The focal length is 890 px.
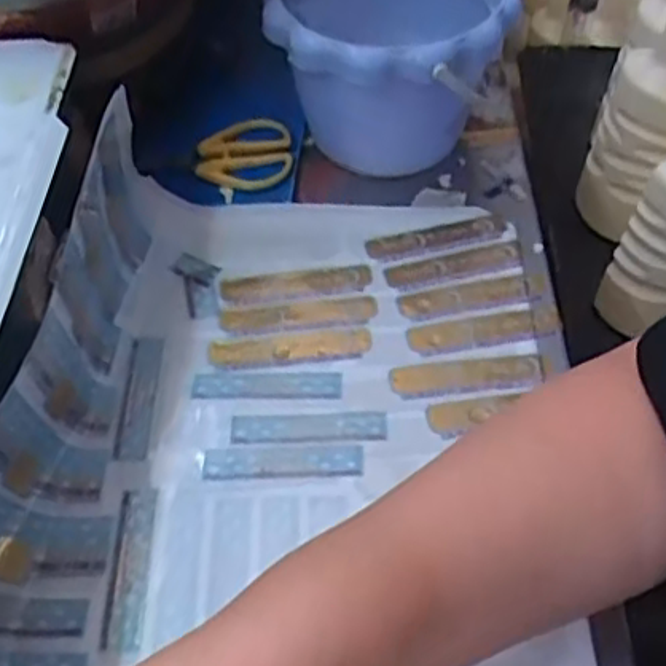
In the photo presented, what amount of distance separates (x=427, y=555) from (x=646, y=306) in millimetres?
604

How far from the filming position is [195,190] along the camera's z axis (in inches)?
23.03

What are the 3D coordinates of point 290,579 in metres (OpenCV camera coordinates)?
(-0.013, 0.076, 0.275)

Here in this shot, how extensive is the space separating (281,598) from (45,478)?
0.23 m

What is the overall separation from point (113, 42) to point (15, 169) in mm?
146

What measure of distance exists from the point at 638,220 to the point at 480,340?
0.31 m

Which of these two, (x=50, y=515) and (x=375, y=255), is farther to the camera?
(x=375, y=255)

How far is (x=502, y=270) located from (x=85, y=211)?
249 millimetres

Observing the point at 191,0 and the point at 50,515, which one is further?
the point at 191,0

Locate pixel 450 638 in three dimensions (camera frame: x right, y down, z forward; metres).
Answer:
(0.039, 0.100, 0.292)

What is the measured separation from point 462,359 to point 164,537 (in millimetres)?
189

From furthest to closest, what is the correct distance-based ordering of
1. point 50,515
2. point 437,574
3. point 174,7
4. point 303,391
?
point 174,7
point 303,391
point 50,515
point 437,574

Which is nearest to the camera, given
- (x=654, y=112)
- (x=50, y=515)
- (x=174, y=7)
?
(x=50, y=515)

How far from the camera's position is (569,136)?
43.35 inches

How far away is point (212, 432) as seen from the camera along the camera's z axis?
47.3cm

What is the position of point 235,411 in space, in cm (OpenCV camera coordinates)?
(-5.3, 4.3, 48.4)

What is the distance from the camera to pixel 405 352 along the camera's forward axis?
0.51 meters

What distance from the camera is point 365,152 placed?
23.19 inches

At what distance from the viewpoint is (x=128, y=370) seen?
50.5 cm

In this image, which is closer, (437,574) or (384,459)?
(437,574)

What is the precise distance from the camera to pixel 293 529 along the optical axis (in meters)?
0.43

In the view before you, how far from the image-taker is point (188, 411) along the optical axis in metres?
0.49

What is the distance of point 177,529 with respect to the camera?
44.2cm
